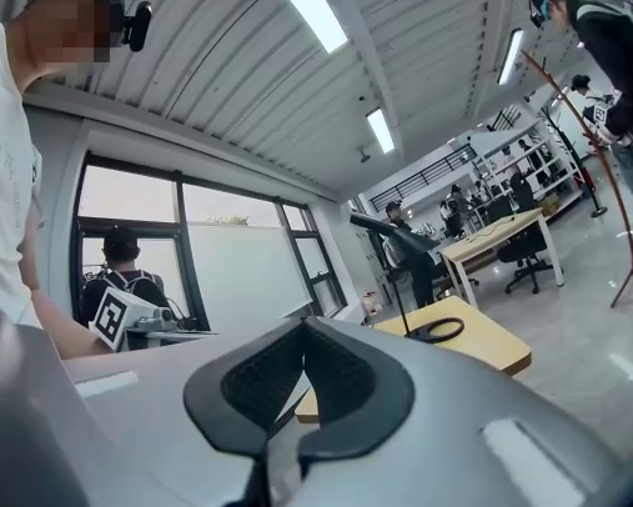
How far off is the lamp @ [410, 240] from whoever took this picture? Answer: It's roughly 0.59 meters from the lens.
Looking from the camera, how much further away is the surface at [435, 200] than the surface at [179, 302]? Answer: 3.77 meters.
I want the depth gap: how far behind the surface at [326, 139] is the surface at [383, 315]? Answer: 0.64 meters behind.
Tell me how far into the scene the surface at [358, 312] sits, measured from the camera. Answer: The depth is 3.28 meters.
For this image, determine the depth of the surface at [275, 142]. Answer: Roughly 2.18 meters from the viewpoint.
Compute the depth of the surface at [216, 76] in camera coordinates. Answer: 1.06 meters or so.
